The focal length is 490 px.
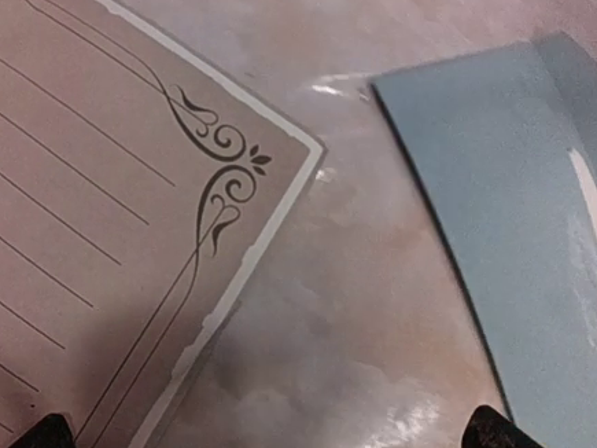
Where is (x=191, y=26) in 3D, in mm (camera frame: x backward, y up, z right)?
(-130, 57, -31)

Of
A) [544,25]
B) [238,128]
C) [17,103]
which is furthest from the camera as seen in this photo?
[544,25]

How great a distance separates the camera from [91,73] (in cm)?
11.5

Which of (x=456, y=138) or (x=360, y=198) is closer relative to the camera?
(x=360, y=198)

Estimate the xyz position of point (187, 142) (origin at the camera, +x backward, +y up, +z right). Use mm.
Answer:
(-123, 21, -29)

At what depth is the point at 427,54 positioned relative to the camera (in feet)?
0.551

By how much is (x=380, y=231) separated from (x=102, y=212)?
0.078m

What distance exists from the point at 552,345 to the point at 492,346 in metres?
0.034

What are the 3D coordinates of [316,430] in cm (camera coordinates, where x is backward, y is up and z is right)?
(-12.1, -5.5, 0.5)

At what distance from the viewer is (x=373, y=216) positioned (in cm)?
14.2

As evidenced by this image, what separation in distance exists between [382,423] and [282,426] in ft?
0.100

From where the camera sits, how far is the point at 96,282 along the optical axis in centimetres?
10.6

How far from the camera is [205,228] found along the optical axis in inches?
4.72

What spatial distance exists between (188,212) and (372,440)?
0.264 ft

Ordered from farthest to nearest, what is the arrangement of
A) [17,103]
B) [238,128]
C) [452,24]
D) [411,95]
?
[452,24] > [411,95] > [238,128] > [17,103]

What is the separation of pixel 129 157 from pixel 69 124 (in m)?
0.018

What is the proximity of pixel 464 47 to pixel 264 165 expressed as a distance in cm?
10.6

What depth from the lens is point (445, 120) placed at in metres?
0.162

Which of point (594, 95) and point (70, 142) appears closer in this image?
point (70, 142)

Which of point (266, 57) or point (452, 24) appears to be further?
point (452, 24)

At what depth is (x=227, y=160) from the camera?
4.97 inches

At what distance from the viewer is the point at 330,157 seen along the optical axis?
0.140 m

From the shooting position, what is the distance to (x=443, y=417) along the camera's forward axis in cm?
13.8
